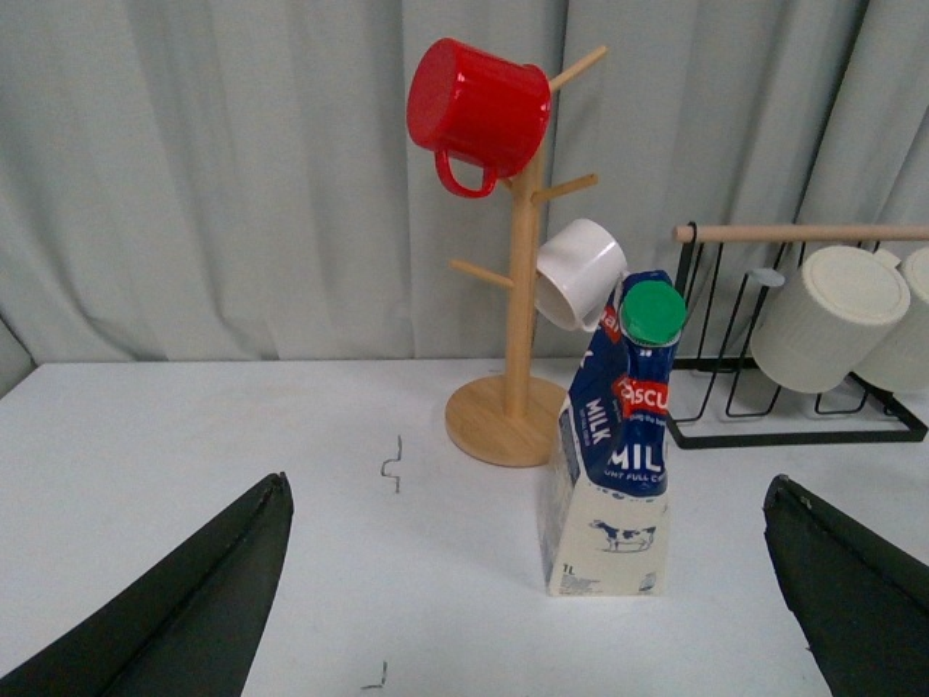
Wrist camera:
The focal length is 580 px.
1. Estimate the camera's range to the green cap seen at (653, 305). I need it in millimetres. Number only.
275
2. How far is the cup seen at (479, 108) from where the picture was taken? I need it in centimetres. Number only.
33.7
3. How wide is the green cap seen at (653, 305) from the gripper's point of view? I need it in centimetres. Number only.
2.9
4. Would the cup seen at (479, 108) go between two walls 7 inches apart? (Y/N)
Y
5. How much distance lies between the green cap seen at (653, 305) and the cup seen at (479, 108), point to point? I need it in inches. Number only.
6.2
